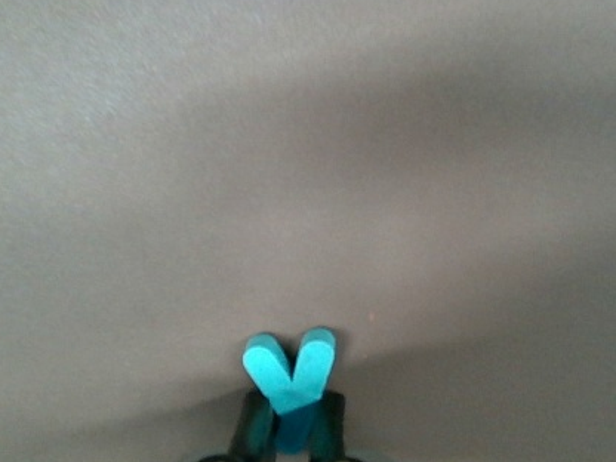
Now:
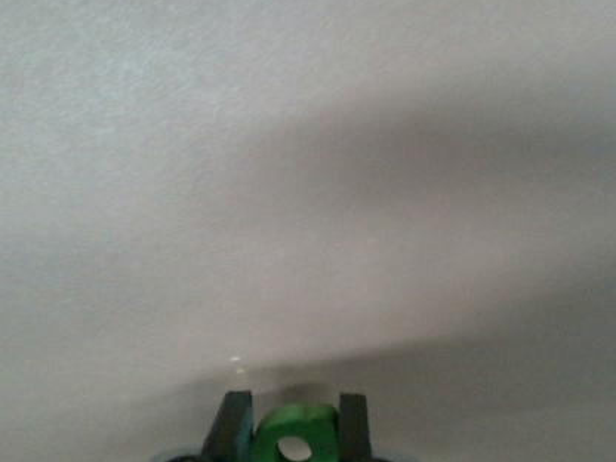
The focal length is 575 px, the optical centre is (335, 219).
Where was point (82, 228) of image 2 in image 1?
out of view
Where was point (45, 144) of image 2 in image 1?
out of view
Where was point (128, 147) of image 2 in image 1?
out of view
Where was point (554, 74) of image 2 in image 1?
[294, 196]
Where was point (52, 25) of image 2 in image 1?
out of view
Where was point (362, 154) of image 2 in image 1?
[106, 280]
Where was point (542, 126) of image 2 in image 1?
[288, 249]
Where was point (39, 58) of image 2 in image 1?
out of view
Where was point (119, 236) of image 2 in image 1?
out of view
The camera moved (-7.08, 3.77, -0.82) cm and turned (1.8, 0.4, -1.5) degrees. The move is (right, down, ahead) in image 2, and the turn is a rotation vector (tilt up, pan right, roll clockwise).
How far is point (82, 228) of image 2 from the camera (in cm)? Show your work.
Same point in image 1: out of view, so can't triangulate
Depth ≈ 16.9 cm
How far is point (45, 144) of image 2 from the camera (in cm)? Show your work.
Same point in image 1: out of view, so can't triangulate
Depth ≈ 16.4 cm
